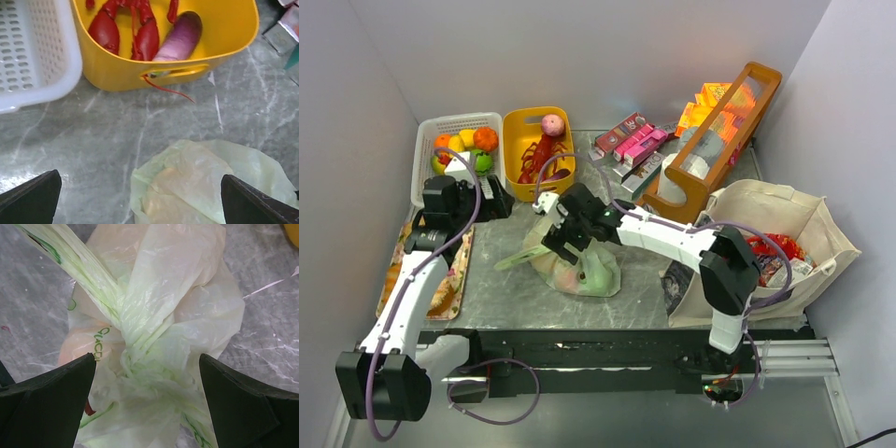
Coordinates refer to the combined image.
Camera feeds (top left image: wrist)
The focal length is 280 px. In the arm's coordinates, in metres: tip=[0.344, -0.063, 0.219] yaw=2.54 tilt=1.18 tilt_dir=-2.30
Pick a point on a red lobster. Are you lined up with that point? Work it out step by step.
Red lobster: at (130, 0)
Going straight down, the gripper lands at: (94, 205)
Gap right in the image: about 0.019 m
Gap up in the image: about 0.247 m
Image right, in the arm's axes = (cos(yaw), sin(yaw)) = (cos(2.54), sin(2.54)) = (-0.824, 0.566)
Image up, in the arm's axes = (-sin(yaw), cos(yaw)) = (-0.566, -0.824)
Move = gap right * image right + gap up * image up = 0.019 * (-0.824, 0.566) + 0.247 * (-0.566, -0.824) = (-0.155, -0.193) m
New position = tip + move = (0.344, -0.063) + (-0.155, -0.193) = (0.189, -0.256) m
Distance to move = sqrt((-0.155)^2 + (-0.193)^2) = 0.248 m
Lined up (within 0.02 m)? 0.248 >= 0.02, so no
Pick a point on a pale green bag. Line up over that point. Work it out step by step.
Pale green bag: at (199, 188)
Going straight down, the gripper lands at: (94, 205)
Gap right in the image: about 0.092 m
Gap up in the image: about 0.015 m
Image right, in the arm's axes = (cos(yaw), sin(yaw)) = (cos(2.54), sin(2.54)) = (-0.824, 0.566)
Image up, in the arm's axes = (-sin(yaw), cos(yaw)) = (-0.566, -0.824)
Move = gap right * image right + gap up * image up = 0.092 * (-0.824, 0.566) + 0.015 * (-0.566, -0.824) = (-0.084, 0.040) m
New position = tip + move = (0.344, -0.063) + (-0.084, 0.040) = (0.260, -0.023) m
Distance to move = sqrt((-0.084)^2 + 0.040^2) = 0.093 m
Lined up to begin with (within 0.02 m)? 0.093 >= 0.02, so no
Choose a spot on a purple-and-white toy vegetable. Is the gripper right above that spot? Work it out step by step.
Purple-and-white toy vegetable: at (177, 36)
Going straight down, the gripper lands at: (94, 205)
Gap right in the image: about 0.080 m
Gap up in the image: about 0.207 m
Image right, in the arm's axes = (cos(yaw), sin(yaw)) = (cos(2.54), sin(2.54)) = (-0.824, 0.566)
Image up, in the arm's axes = (-sin(yaw), cos(yaw)) = (-0.566, -0.824)
Move = gap right * image right + gap up * image up = 0.080 * (-0.824, 0.566) + 0.207 * (-0.566, -0.824) = (-0.183, -0.125) m
New position = tip + move = (0.344, -0.063) + (-0.183, -0.125) = (0.161, -0.188) m
Distance to move = sqrt((-0.183)^2 + (-0.125)^2) = 0.222 m
Lined up (within 0.02 m)? 0.222 >= 0.02, so no
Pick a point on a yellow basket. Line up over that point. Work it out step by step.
Yellow basket: at (234, 21)
Going straight down, the gripper lands at: (94, 205)
Gap right in the image: about 0.146 m
Gap up in the image: about 0.223 m
Image right, in the arm's axes = (cos(yaw), sin(yaw)) = (cos(2.54), sin(2.54)) = (-0.824, 0.566)
Image up, in the arm's axes = (-sin(yaw), cos(yaw)) = (-0.566, -0.824)
Move = gap right * image right + gap up * image up = 0.146 * (-0.824, 0.566) + 0.223 * (-0.566, -0.824) = (-0.247, -0.101) m
New position = tip + move = (0.344, -0.063) + (-0.247, -0.101) = (0.097, -0.164) m
Distance to move = sqrt((-0.247)^2 + (-0.101)^2) = 0.267 m
Lined up to begin with (within 0.02 m)? 0.267 >= 0.02, so no
